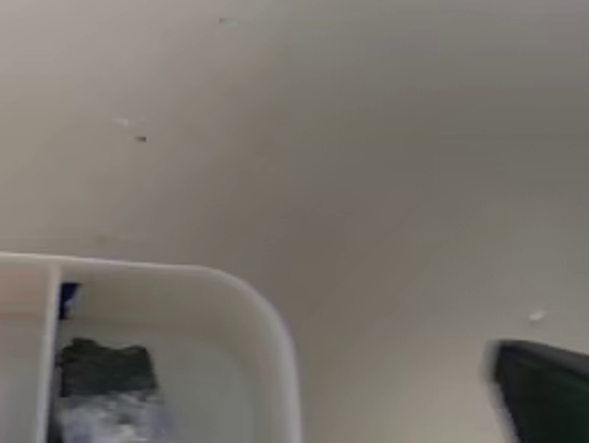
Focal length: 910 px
Q1. Would you say the point at (213, 266) lies more than 90 mm from where the camera is?
A. Yes
B. No
A1. A

Q2. Pick the farther one: the point at (240, 352) or the point at (106, 39).
A. the point at (106, 39)
B. the point at (240, 352)
A2. A

Q3. How far is the point at (165, 65) from where the picture was taken?
A. 221 mm
B. 464 mm
A3. A

Q4. Measure how far the point at (165, 65) and the point at (261, 419) are from each other.
A. 217 mm
B. 96 mm
C. 144 mm
D. 326 mm
A4. B

